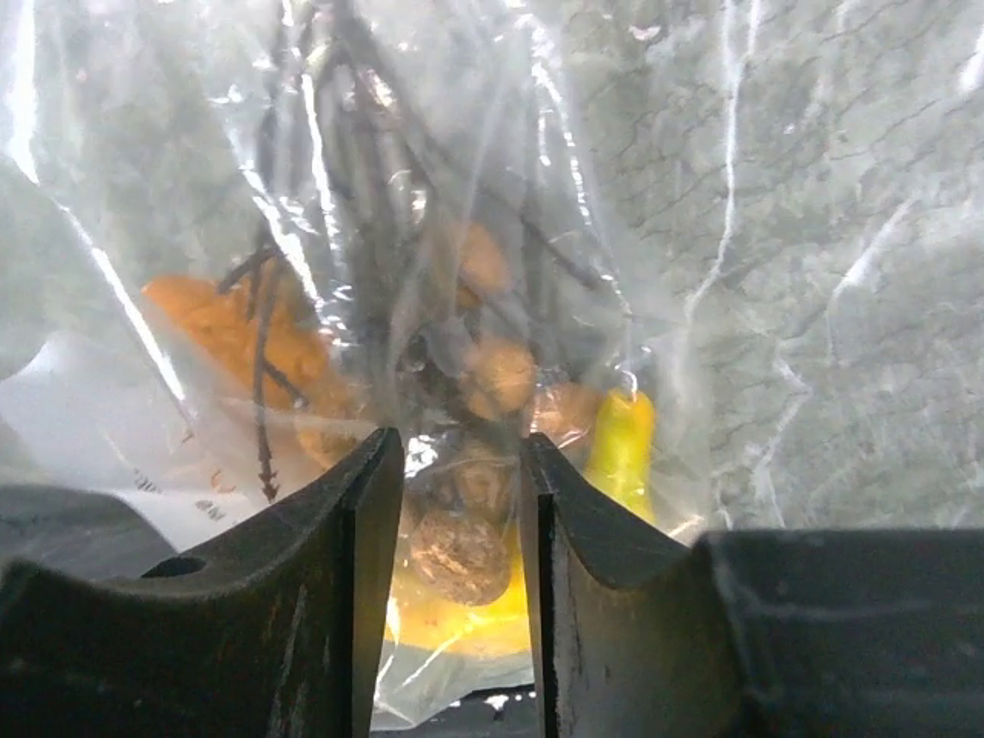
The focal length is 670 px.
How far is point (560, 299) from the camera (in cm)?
17.3
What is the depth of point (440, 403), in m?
0.17
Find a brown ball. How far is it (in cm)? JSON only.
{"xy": [455, 541], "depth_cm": 16.8}
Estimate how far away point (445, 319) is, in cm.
17.3
